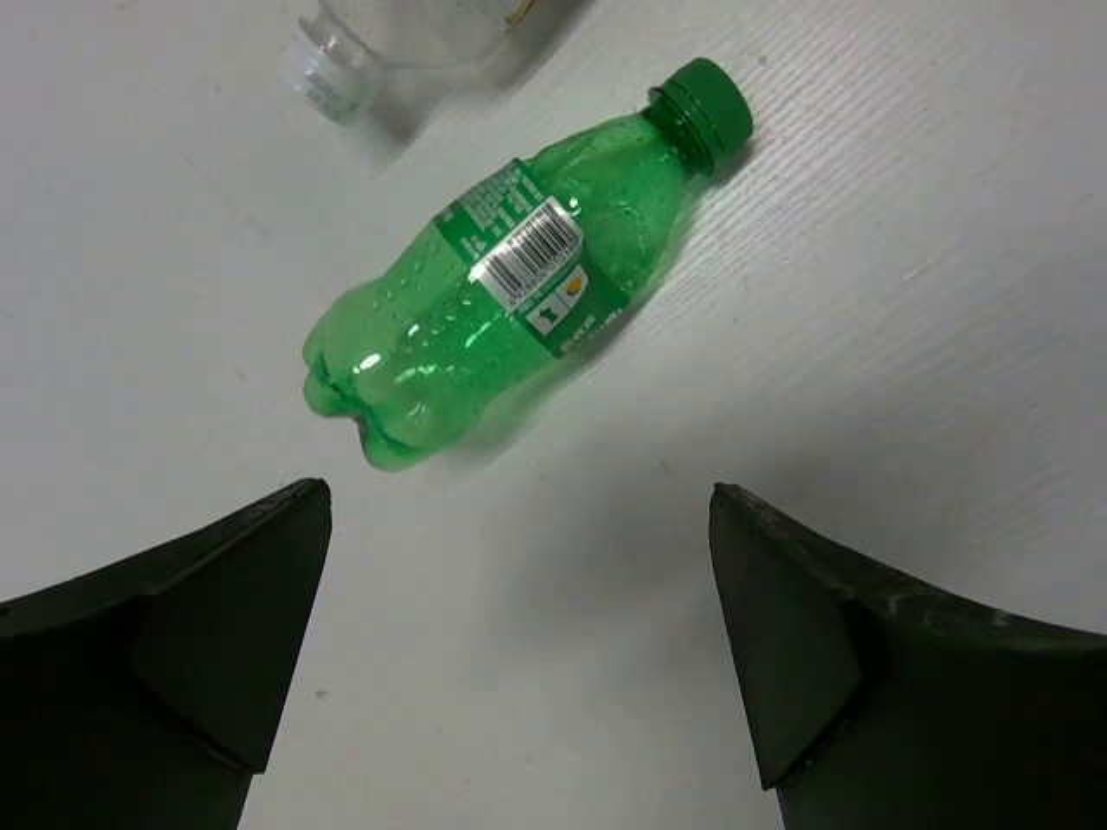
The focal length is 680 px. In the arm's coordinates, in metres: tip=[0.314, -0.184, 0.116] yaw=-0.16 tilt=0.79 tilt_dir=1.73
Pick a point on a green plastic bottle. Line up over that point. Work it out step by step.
Green plastic bottle: at (556, 242)
Going straight down, the gripper lands at: (614, 427)
Gap right in the picture ≈ -0.005 m
Gap up in the picture ≈ 0.059 m
Picture right, in the arm's axes = (cos(yaw), sin(yaw)) = (cos(-0.16), sin(-0.16)) = (0.987, -0.159)
Picture up, in the arm's axes = (-sin(yaw), cos(yaw)) = (0.159, 0.987)
Move = gap right * picture right + gap up * picture up = -0.005 * (0.987, -0.159) + 0.059 * (0.159, 0.987) = (0.004, 0.059) m
New position = tip + move = (0.314, -0.184) + (0.004, 0.059) = (0.318, -0.125) m
Length of the move = sqrt(0.004^2 + 0.059^2) = 0.059 m
Lined up to begin with (within 0.02 m)? 0.059 >= 0.02, so no
